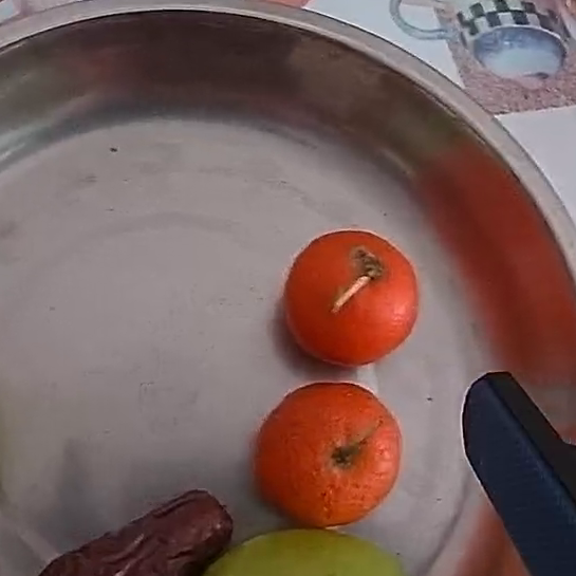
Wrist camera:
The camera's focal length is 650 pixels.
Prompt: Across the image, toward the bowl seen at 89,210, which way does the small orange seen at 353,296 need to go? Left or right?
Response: left

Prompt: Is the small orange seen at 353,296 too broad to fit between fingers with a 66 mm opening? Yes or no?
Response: no

